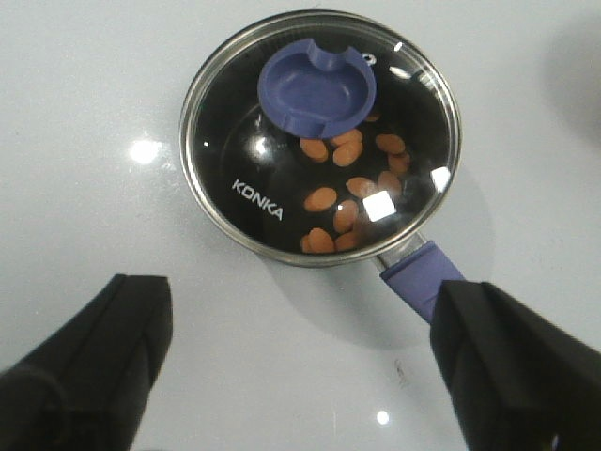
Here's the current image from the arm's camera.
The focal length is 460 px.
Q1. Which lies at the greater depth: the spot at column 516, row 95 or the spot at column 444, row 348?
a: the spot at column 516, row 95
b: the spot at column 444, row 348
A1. a

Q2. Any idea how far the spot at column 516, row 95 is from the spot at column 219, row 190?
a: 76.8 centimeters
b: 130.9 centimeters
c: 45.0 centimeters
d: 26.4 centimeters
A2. d

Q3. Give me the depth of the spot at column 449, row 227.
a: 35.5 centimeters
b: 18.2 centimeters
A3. a

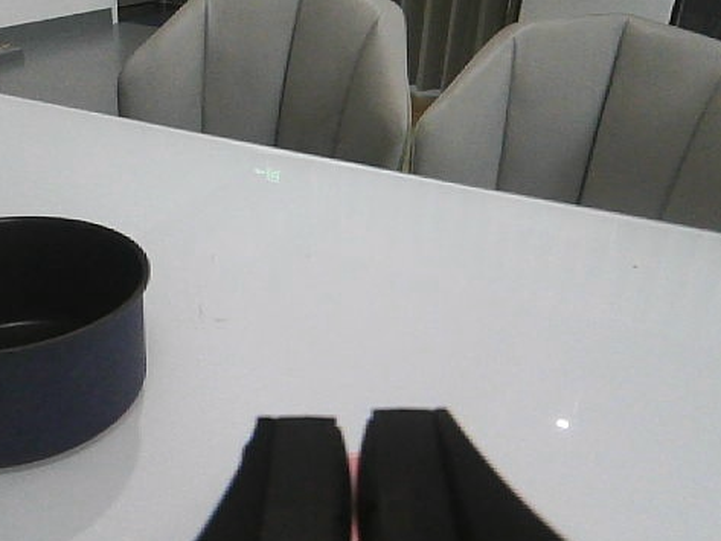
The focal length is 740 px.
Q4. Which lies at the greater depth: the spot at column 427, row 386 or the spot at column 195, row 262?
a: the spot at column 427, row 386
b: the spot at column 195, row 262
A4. b

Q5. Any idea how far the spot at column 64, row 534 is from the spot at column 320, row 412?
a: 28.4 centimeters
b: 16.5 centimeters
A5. b

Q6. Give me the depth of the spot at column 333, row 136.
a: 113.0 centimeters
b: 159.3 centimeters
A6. a

